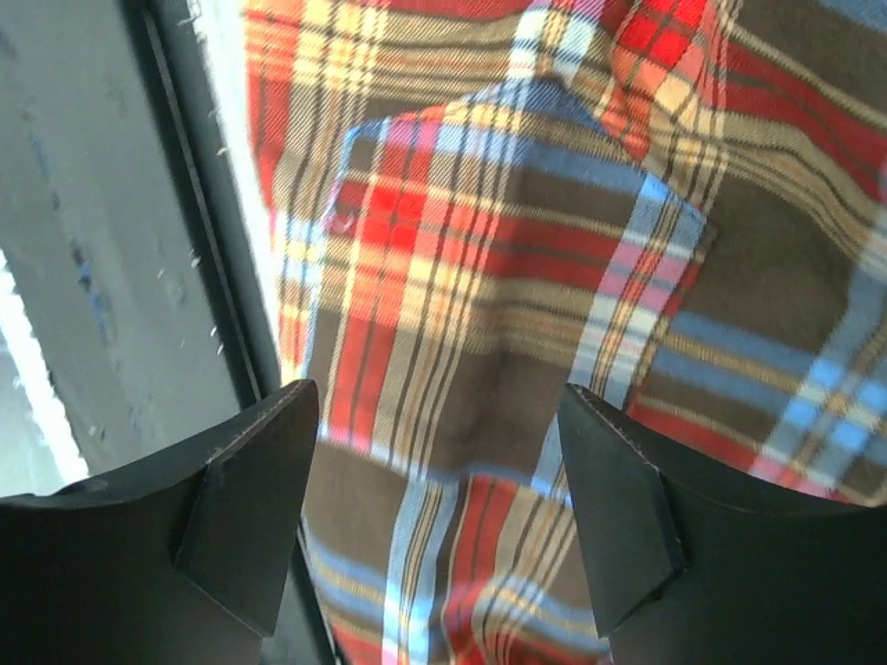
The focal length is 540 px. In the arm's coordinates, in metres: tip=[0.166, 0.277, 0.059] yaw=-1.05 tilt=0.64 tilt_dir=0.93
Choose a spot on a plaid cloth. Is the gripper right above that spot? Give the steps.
Plaid cloth: at (617, 197)
Where the gripper would land: (457, 369)
Gap right in the picture ≈ 0.043 m
Gap up in the picture ≈ 0.053 m
Picture right, in the arm's axes = (cos(yaw), sin(yaw)) = (cos(-1.05), sin(-1.05)) = (0.498, -0.867)
Picture up, in the arm's axes = (-sin(yaw), cos(yaw)) = (0.867, 0.498)
Move = gap right × picture right + gap up × picture up = 0.043 × (0.498, -0.867) + 0.053 × (0.867, 0.498) = (0.067, -0.011) m
Goal = tip + move = (0.166, 0.277) + (0.067, -0.011) = (0.233, 0.266) m
Distance to move = √(0.067² + (-0.011)²) = 0.068 m
Lined up (within 0.02 m)? 0.068 ≥ 0.02, so no
